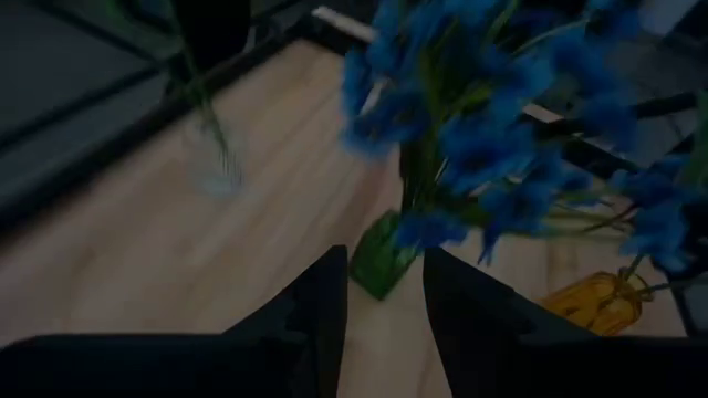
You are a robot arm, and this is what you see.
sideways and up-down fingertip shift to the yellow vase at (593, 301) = right: 0.232 meters / down: 0.164 meters
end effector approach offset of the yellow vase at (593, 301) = 0.211 meters
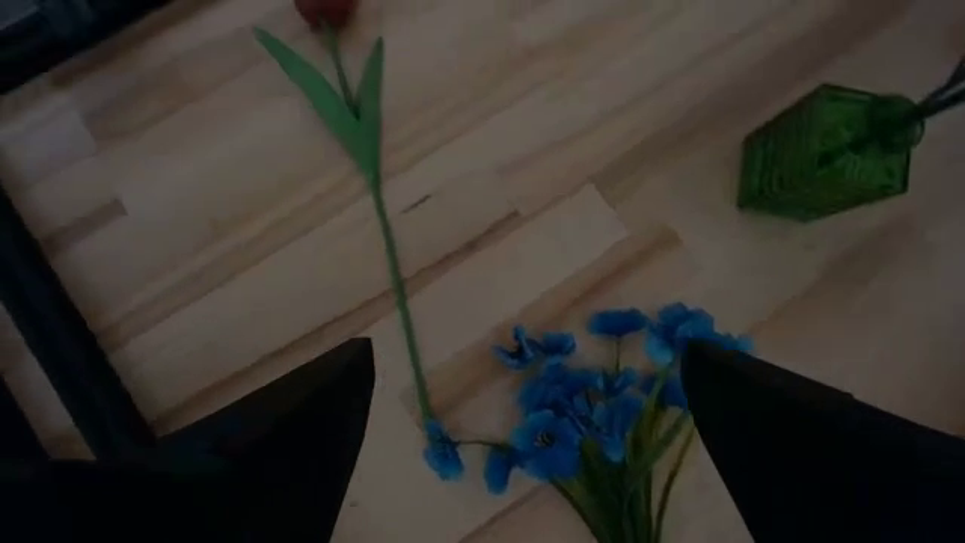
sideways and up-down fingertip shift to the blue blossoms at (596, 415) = right: 0.051 meters / down: 0.111 meters
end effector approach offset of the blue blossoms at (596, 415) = 0.134 meters
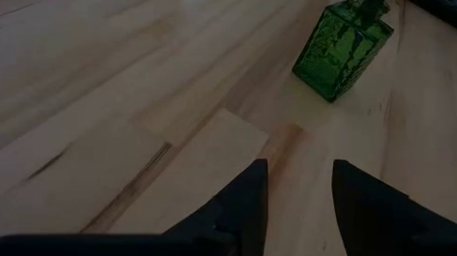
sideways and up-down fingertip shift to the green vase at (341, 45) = right: 0.045 meters / up: 0.029 meters
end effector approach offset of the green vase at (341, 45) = 0.169 meters
